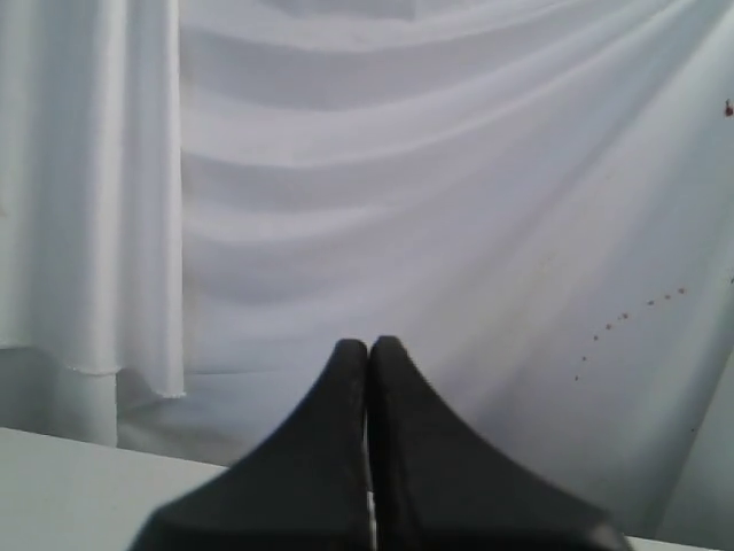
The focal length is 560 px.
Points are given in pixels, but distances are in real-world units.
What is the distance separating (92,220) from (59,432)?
1.045 ft

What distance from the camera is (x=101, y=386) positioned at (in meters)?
0.800

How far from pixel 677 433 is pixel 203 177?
75.7cm

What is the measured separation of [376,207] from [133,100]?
348mm

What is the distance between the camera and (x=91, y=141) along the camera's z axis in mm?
713

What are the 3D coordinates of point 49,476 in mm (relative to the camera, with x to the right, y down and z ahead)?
(-361, 259, 653)

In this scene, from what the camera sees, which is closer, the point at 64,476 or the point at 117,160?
the point at 64,476

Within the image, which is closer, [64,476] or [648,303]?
[64,476]

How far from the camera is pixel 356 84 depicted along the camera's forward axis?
76.5 centimetres

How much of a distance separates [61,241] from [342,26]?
0.467 meters

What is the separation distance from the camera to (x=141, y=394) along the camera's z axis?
86.5 cm

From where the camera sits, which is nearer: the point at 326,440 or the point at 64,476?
the point at 326,440

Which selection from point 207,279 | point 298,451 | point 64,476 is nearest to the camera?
point 298,451

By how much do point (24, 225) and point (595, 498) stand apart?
2.909ft

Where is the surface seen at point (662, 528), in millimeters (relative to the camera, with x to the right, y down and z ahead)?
(427, 400, 819)

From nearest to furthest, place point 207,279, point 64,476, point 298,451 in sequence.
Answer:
point 298,451, point 64,476, point 207,279

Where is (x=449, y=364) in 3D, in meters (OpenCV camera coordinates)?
(0.123, 0.167, 0.824)

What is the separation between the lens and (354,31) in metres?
0.746

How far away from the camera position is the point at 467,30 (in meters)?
0.744

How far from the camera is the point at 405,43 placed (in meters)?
0.748

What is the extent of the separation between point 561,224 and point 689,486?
16.22 inches

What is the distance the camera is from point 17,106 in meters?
0.710

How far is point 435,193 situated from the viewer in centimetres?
79.0
